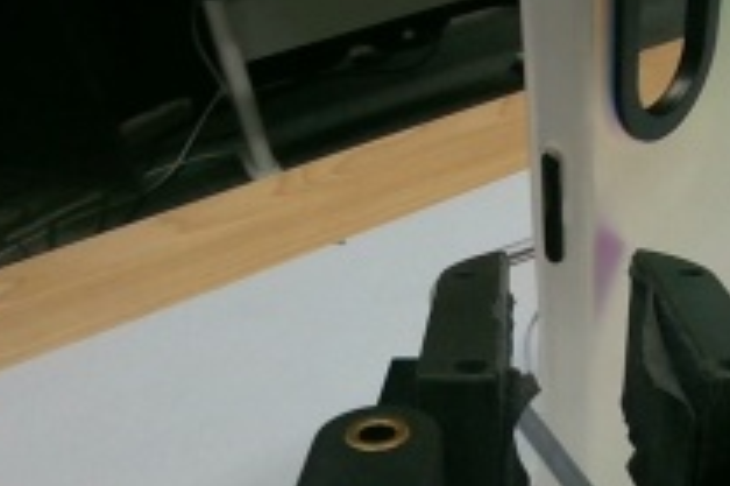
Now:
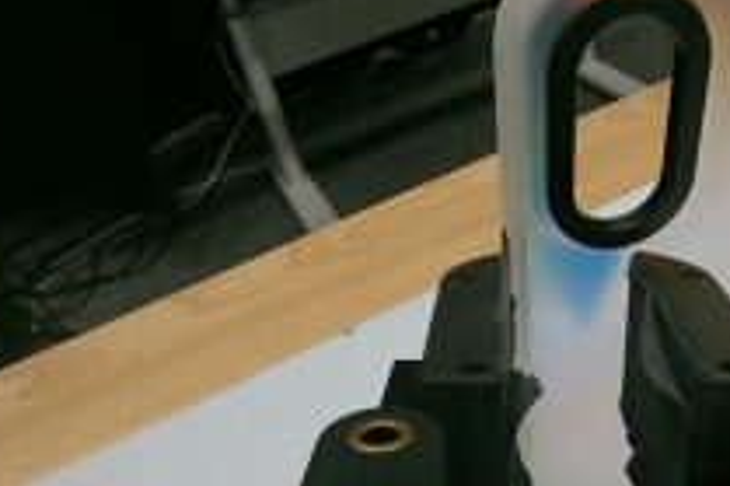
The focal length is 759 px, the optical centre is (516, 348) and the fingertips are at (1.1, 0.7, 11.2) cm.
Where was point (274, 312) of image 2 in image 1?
[262, 232]
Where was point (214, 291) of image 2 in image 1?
[200, 214]
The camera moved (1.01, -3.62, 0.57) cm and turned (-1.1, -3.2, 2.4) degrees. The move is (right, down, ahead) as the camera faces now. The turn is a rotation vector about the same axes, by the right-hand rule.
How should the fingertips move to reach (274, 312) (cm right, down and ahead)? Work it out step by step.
In image 1: (262, 232)
Lens distortion: small
With the camera's turn undone = (262, 232) rotated by (1.1, 3.2, -2.4) degrees = (303, 229)
Parallax in y = 229 - 312 = -83 px
Pixels from centre = 229 - 348 = -119 px
Depth = (focal length × move down - pixels from centre × move ahead) / parallax = (759 × (-3.62) - (-119) × 0.57) / (-83) = (-2747.58 - (-67.83)) / (-83) = -2679.75 / (-83) = 32.3 cm
Right of the camera = (x - centre x) × depth / focal length = (274 - 516) × 32.3 / 759 = -10.3 cm
Down from the camera = (y - centre y) × depth / focal length = (312 - 348) × 32.3 / 759 = -1.5 cm
From the fingertips = (right, down, depth) - fingertips = (-10.3, -1.5, 32.3) - (1.1, 0.7, 11.2) = (-11.4, -2.2, 21.1) cm
Between the fingers? no
